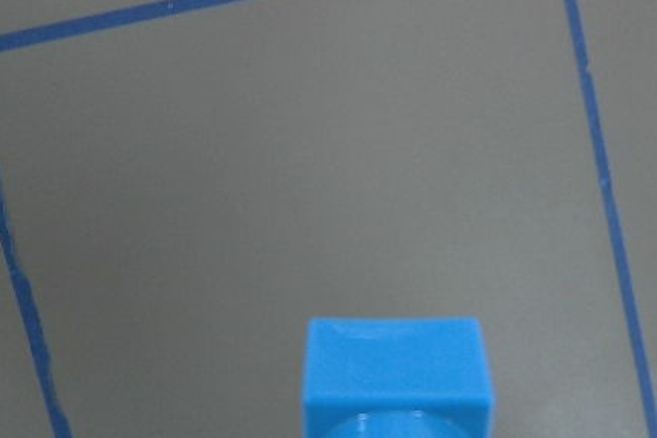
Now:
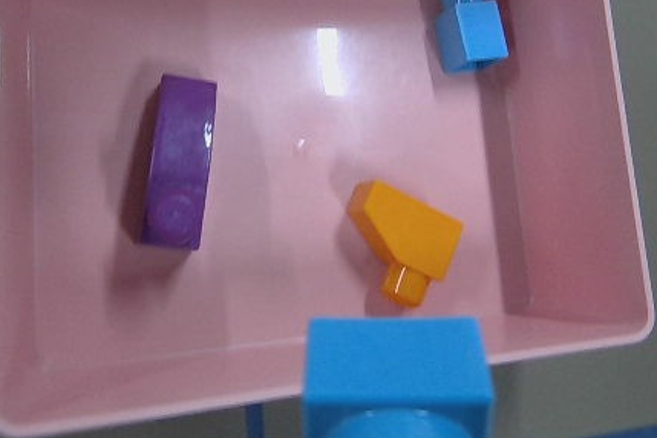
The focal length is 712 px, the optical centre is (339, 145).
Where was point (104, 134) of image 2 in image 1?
out of view
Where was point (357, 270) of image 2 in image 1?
out of view
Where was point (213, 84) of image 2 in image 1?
out of view
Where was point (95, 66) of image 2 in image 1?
out of view
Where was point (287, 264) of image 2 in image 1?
out of view
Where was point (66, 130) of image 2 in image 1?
out of view
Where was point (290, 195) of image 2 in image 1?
out of view
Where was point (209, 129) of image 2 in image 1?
out of view
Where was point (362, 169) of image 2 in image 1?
out of view
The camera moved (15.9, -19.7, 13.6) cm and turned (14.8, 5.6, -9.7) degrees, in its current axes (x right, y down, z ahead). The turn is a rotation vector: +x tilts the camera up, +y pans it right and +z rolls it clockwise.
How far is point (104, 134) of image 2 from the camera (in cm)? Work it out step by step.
Same point in image 1: out of view, so can't triangulate
Depth by eye ≈ 40.5 cm
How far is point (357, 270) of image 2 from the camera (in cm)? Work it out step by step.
Same point in image 1: out of view, so can't triangulate
Depth by eye ≈ 43.9 cm
